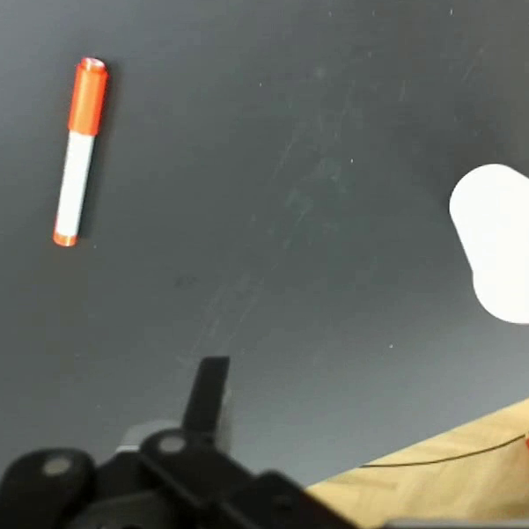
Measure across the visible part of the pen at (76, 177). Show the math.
Real size: about 14.1 cm
Edge pixels: (67, 246), (94, 58)
Size in the image = sqrt((94 - 67)^2 + (246 - 58)^2) = 190 px
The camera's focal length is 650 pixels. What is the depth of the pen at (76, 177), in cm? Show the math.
Distance from the camera = focal length * real size / size in the image = 650 * 14.1 / 190 = 48.2 cm
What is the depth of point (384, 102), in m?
0.467
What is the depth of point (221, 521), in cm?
9.2
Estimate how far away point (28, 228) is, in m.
0.502
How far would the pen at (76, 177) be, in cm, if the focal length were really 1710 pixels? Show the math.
Distance from the camera = focal length * real size / size in the image = 1710 * 14.1 / 190 = 126.9 cm
